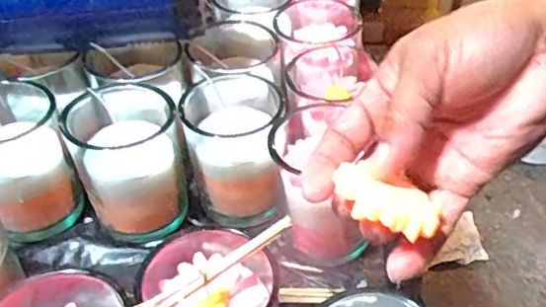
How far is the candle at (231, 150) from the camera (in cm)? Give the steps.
Edges: (231, 74), (231, 227)
Real size ≈ 11.7 cm
Apparent size = 227 - 74 = 153 px
Focal length ≈ 590 px
Distance from the camera = focal length * real size / apparent size = 590 * 11.7 / 153 = 45.1 cm
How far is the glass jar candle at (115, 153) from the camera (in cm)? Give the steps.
Edges: (124, 83), (124, 241)
Real size ≈ 11.6 cm
Apparent size = 241 - 83 = 158 px
Distance from the camera = focal length * real size / apparent size = 590 * 11.6 / 158 = 43.3 cm
